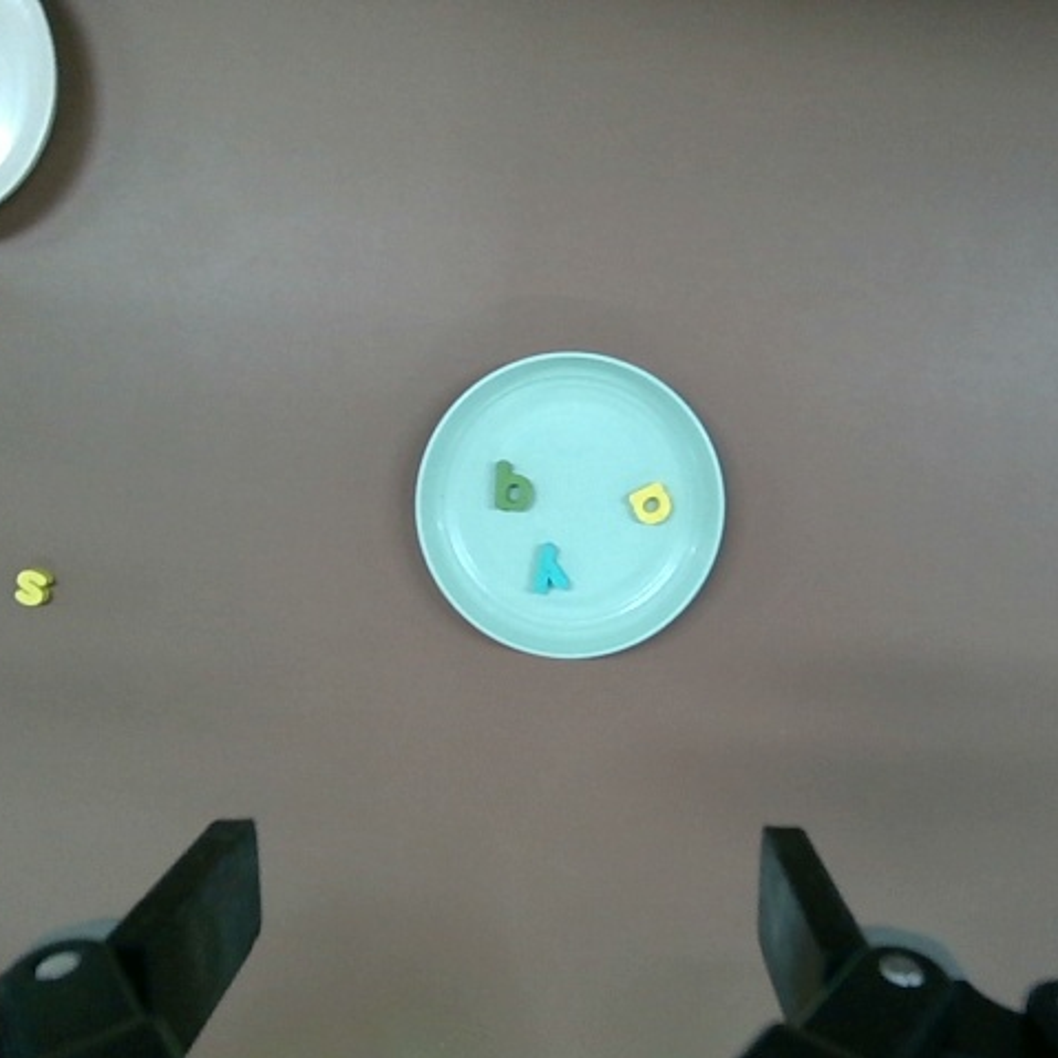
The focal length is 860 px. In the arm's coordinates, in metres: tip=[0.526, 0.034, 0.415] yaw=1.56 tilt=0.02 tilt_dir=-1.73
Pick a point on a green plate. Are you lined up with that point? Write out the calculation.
Green plate: pixel (469, 564)
Spot straight below the gripper: (563, 553)
Error right in the image ≈ -0.063 m
Error up in the image ≈ -0.006 m
Image right, in the arm's axes = (cos(yaw), sin(yaw)) = (cos(1.56), sin(1.56)) = (0.011, 1.000)
Image up, in the arm's axes = (-sin(yaw), cos(yaw)) = (-1.000, 0.011)
Move = error right · image right + error up · image up = -0.063 · (0.011, 1.000) + (-0.006) · (-1.000, 0.011) = (0.005, -0.063) m
New position = tip + move = (0.526, 0.034) + (0.005, -0.063) = (0.531, -0.029) m
Length of the move = √(0.005² + (-0.063)²) = 0.063 m
Lined up (within 0.02 m)? 0.063 ≥ 0.02, so no
